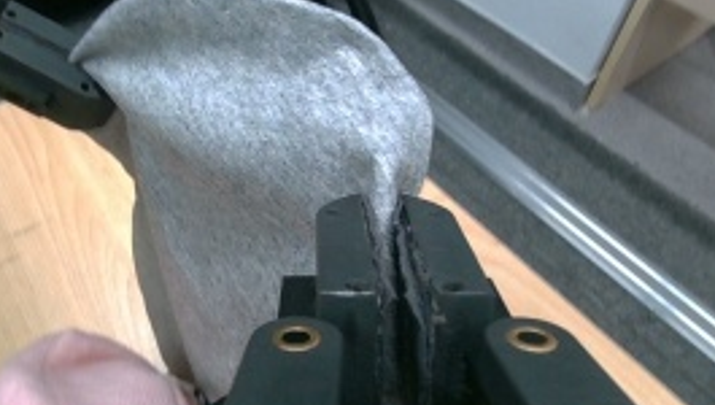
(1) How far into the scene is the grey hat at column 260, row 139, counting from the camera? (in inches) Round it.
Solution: approx. 5 inches
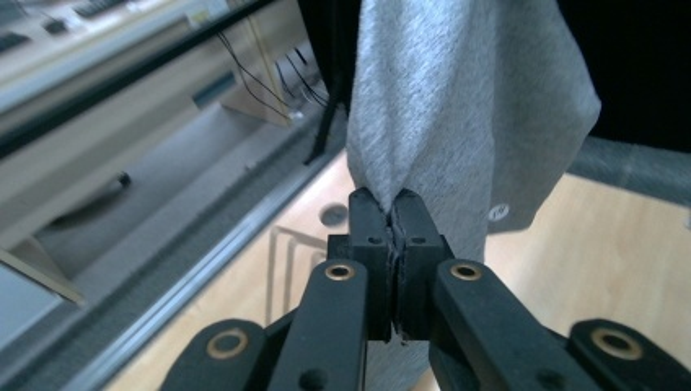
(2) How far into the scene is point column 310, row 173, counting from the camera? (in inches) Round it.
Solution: approx. 61 inches
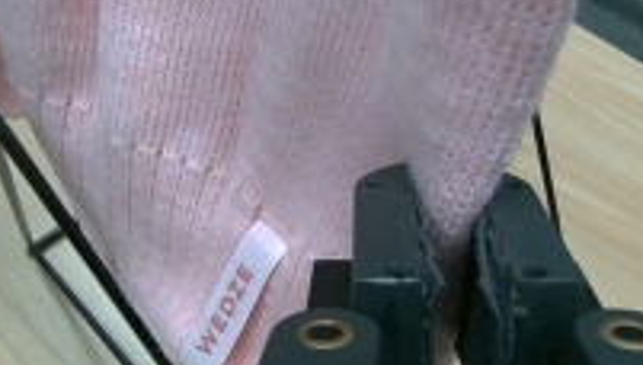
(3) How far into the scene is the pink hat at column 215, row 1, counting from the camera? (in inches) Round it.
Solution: approx. 6 inches
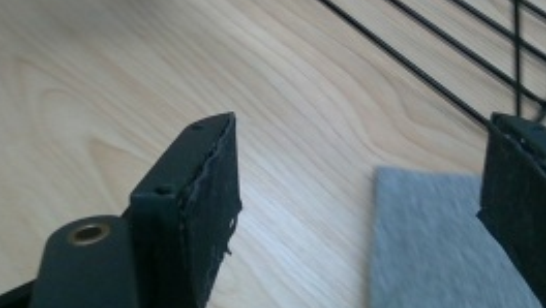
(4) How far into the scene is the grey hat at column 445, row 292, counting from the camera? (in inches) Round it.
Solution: approx. 7 inches
